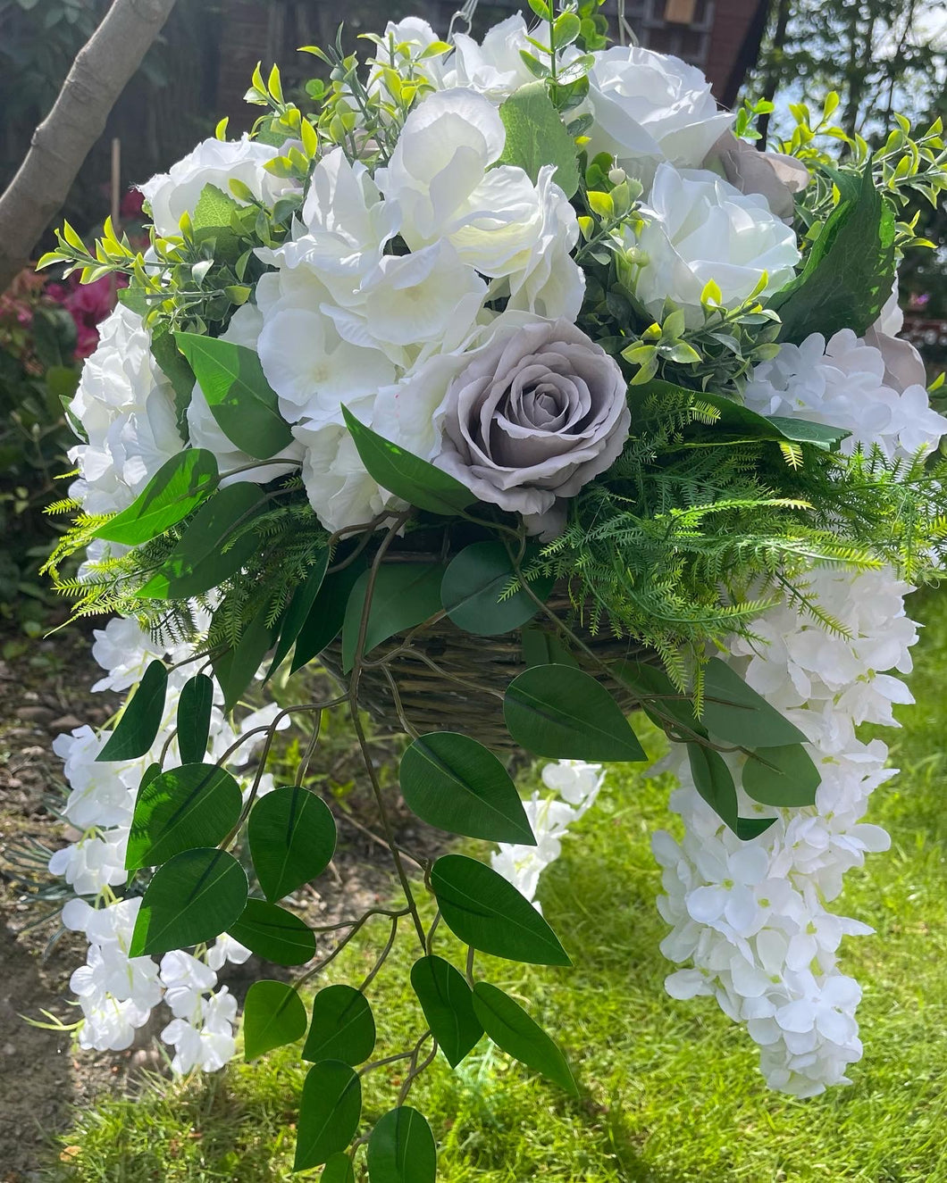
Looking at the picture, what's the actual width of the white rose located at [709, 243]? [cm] For the white rose located at [709, 243], the width is 8.4 cm.
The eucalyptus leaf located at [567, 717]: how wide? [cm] The estimated width of the eucalyptus leaf located at [567, 717] is 4.5 cm.
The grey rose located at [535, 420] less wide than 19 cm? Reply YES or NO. YES
